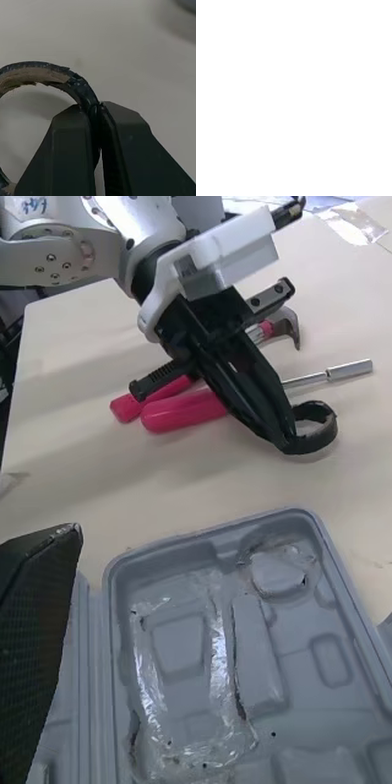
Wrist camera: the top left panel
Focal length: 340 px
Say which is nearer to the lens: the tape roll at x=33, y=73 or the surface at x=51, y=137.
the surface at x=51, y=137
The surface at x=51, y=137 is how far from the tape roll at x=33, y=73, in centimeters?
around 3.0 cm
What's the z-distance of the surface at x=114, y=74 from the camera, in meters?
around 0.118 m
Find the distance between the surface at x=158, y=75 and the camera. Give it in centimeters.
around 12.1 cm
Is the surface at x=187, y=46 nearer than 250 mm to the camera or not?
yes
